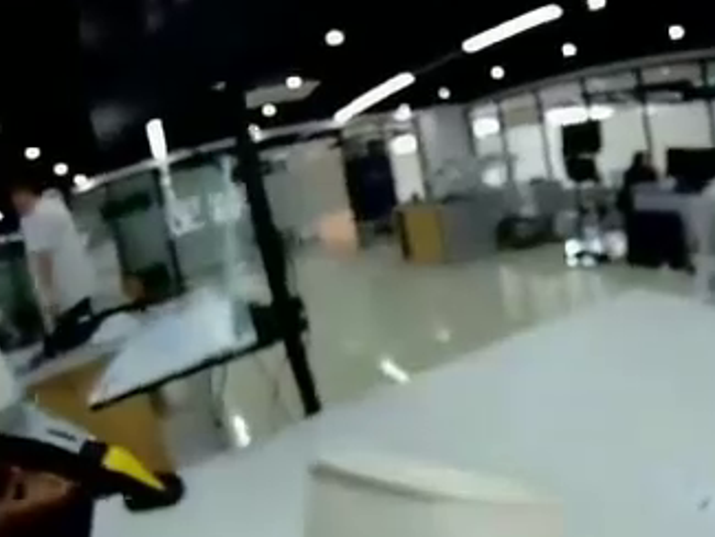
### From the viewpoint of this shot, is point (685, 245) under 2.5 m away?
No

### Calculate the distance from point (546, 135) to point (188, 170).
4.20 m

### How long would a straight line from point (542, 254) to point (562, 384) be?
4.73 m

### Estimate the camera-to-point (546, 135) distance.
5.00 m

